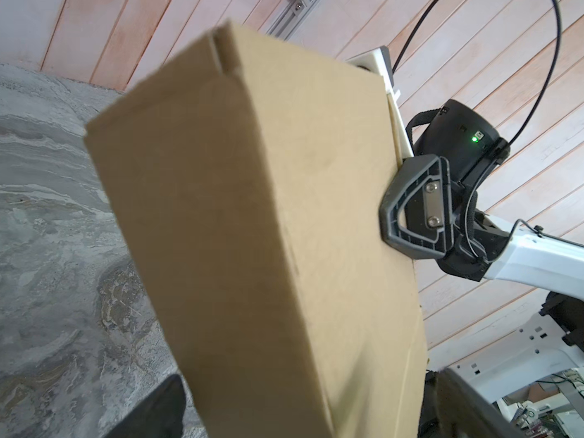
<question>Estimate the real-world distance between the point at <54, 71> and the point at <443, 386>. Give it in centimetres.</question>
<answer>59.5 cm</answer>
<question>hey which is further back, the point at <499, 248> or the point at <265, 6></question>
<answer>The point at <265, 6></answer>
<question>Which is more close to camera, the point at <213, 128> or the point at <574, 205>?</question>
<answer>The point at <213, 128></answer>
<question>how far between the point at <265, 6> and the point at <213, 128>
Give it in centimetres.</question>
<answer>73.2 cm</answer>
